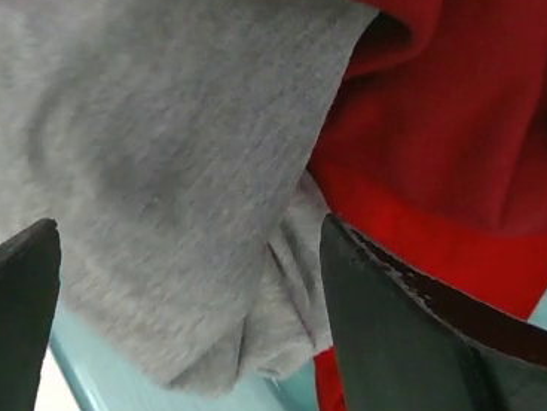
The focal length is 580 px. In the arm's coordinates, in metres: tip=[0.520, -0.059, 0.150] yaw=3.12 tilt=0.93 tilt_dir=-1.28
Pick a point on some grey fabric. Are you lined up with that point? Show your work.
Grey fabric: at (138, 107)
Going straight down, the gripper lands at: (216, 222)
Gap right in the picture: about -0.019 m
Gap up in the picture: about 0.032 m
Picture right, in the arm's axes = (cos(yaw), sin(yaw)) = (cos(3.12), sin(3.12)) = (-1.000, 0.022)
Picture up, in the arm's axes = (-sin(yaw), cos(yaw)) = (-0.022, -1.000)
Move = gap right * picture right + gap up * picture up = -0.019 * (-1.000, 0.022) + 0.032 * (-0.022, -1.000) = (0.018, -0.032) m
New position = tip + move = (0.520, -0.059) + (0.018, -0.032) = (0.538, -0.091) m
Length of the move = sqrt(0.018^2 + (-0.032)^2) = 0.037 m
Lined up (within 0.02 m)? 0.037 >= 0.02, so no
